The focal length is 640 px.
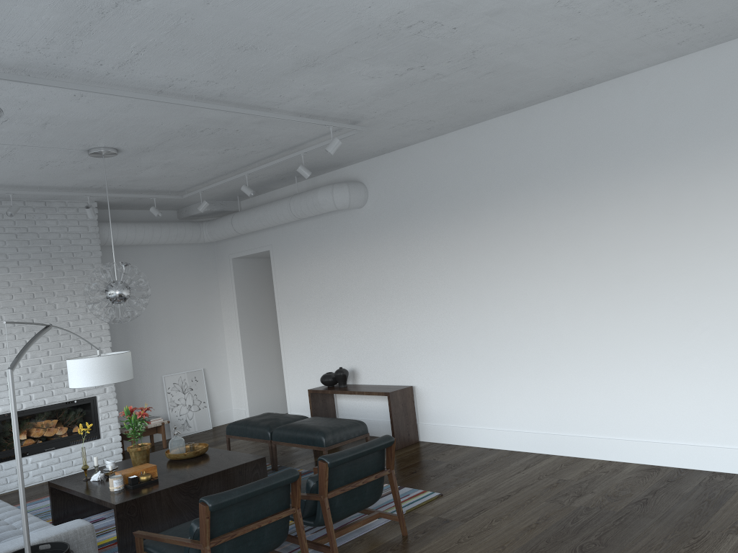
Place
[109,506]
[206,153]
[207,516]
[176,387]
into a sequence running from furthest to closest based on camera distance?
1. [176,387]
2. [206,153]
3. [109,506]
4. [207,516]

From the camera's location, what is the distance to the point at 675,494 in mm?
4572

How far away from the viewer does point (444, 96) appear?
17.2 ft

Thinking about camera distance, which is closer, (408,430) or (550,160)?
(550,160)

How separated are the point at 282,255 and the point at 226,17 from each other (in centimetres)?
532

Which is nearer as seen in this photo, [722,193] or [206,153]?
[722,193]

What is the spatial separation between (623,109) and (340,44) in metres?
2.65

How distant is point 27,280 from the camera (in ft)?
23.9

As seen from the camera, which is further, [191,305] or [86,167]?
[191,305]

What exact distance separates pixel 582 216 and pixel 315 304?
3.75 metres

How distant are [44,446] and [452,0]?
653cm

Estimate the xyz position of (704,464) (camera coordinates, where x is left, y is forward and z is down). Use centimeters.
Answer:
(-262, 500, 147)

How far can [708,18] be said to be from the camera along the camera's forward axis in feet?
13.8

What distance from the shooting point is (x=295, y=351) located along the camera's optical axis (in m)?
8.53

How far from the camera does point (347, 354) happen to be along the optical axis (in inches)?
308

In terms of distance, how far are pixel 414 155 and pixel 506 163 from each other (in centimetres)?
116

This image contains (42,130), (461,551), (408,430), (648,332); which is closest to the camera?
(461,551)

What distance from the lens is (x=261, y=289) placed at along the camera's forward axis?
32.1 ft

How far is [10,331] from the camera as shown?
7100 millimetres

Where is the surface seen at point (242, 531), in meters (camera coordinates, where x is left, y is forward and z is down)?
(0.71, 3.57, 1.42)

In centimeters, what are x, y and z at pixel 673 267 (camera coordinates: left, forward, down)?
(-242, 508, -7)

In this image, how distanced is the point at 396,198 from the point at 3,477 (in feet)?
17.2

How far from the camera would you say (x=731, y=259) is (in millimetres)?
4794
